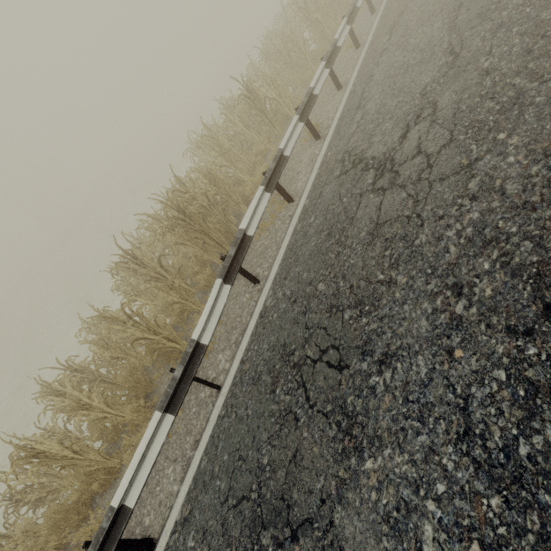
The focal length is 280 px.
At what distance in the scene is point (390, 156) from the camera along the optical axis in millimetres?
4414

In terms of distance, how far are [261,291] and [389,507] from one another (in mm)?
3386

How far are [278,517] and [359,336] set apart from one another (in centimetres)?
191

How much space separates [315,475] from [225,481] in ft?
4.20

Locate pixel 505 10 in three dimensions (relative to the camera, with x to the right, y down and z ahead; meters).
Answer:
(3.64, -4.19, 4.41)

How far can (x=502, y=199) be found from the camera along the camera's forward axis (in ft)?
9.39

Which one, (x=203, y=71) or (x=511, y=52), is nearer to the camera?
(x=511, y=52)

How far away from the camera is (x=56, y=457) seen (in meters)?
4.55

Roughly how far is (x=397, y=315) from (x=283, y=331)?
160cm

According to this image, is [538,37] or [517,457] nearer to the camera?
[517,457]

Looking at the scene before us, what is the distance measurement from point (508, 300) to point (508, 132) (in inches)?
84.9

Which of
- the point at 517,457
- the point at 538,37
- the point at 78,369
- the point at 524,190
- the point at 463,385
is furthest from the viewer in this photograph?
the point at 78,369

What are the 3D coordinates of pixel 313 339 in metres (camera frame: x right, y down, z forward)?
(0.48, 0.80, 3.54)

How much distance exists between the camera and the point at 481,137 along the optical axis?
11.3 ft

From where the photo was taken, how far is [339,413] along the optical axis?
9.25 ft

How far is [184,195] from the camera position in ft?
21.5

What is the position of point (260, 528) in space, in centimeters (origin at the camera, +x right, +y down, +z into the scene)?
(-14, 246, 276)

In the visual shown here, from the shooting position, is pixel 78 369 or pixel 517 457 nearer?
pixel 517 457

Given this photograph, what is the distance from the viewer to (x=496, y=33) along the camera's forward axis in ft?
14.0

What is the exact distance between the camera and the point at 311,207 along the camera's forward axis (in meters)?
5.21

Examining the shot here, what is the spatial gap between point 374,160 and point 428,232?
201cm

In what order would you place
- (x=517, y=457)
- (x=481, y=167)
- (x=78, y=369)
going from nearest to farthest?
(x=517, y=457)
(x=481, y=167)
(x=78, y=369)

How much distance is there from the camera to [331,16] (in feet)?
35.6
